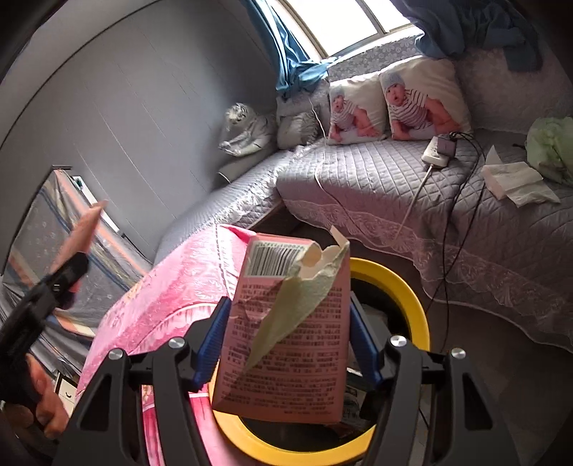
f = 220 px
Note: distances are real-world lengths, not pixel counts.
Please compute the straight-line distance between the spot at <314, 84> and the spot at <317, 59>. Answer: 52.8 cm
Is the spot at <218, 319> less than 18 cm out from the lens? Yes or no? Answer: yes
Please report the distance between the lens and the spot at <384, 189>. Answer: 55.4 cm
